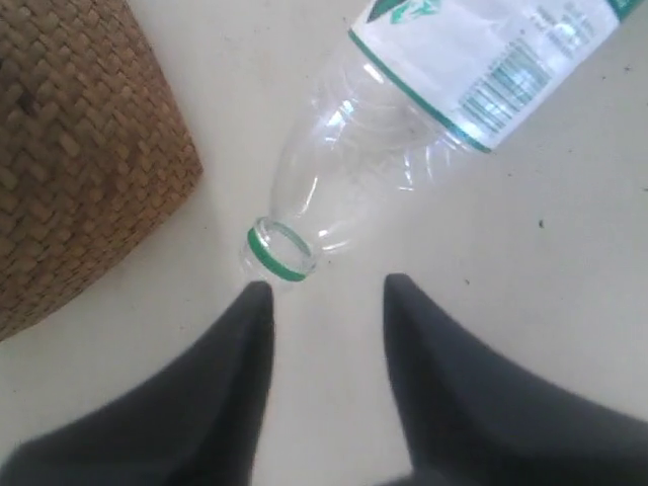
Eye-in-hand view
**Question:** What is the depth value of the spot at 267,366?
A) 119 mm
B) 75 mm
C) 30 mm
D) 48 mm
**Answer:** A

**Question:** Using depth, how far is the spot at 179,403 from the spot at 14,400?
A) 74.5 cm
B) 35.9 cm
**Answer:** B

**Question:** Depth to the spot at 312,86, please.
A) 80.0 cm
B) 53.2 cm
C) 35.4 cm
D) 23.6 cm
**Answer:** D

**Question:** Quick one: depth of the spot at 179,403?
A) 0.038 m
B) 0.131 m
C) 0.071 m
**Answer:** C

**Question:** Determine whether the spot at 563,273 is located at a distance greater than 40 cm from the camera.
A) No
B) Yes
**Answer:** A

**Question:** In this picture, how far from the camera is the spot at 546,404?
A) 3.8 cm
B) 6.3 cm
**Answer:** B

